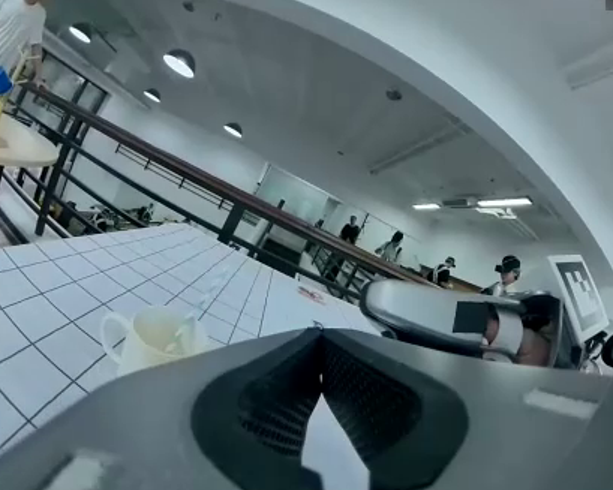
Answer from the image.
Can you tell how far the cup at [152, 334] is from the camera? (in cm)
Roughly 19.6 cm.
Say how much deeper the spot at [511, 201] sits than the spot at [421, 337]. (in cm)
Roughly 284.0 cm.
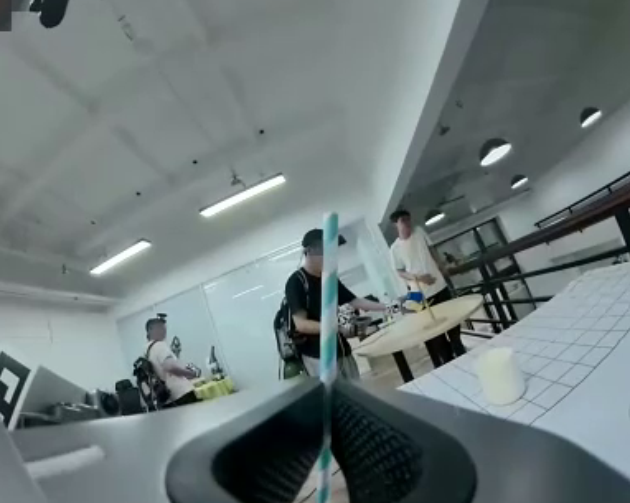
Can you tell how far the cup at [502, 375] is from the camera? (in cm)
Roughly 36.1 cm.
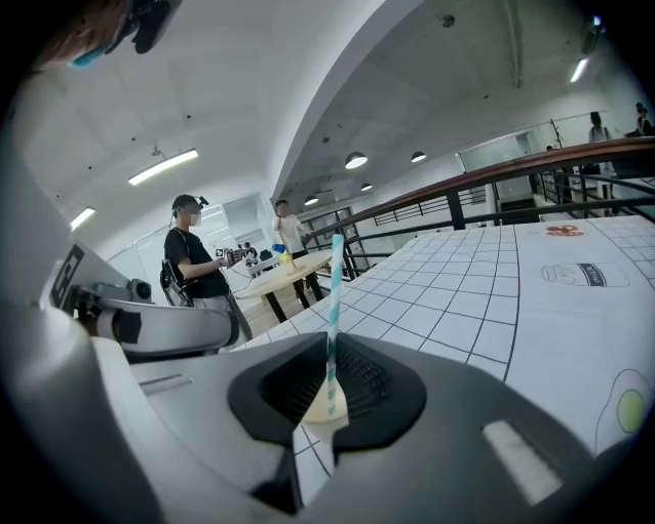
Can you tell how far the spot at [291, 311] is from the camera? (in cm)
Roughly 251.9 cm.
